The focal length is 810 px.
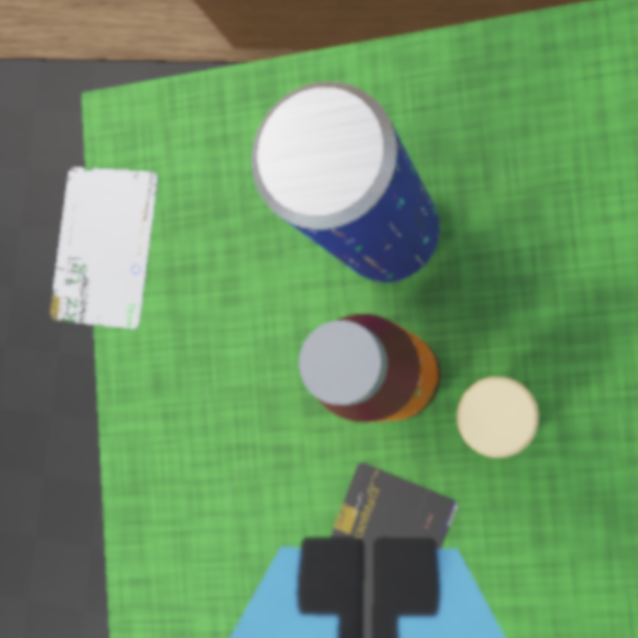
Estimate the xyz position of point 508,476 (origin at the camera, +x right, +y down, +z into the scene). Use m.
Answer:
(0.092, 0.076, 0.386)

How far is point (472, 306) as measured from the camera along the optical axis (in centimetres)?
40.0

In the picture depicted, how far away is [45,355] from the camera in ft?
1.510

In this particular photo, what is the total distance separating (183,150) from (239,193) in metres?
0.041

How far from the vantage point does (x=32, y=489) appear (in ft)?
1.489

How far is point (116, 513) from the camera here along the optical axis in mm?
439

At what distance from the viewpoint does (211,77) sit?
451 millimetres

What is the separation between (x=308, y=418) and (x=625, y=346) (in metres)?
0.160

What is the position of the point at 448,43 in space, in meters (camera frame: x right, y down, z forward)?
(0.066, -0.140, 0.417)

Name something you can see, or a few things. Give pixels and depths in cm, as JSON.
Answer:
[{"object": "cylinder", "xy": [499, 416], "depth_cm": 30.9}, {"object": "card", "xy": [103, 247], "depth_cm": 45.7}, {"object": "bottle", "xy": [368, 368], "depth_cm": 28.7}, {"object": "can", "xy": [346, 180], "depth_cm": 28.3}]

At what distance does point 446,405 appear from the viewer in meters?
0.398

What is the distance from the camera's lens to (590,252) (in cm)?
38.8

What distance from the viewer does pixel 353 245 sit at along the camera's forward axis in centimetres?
31.7
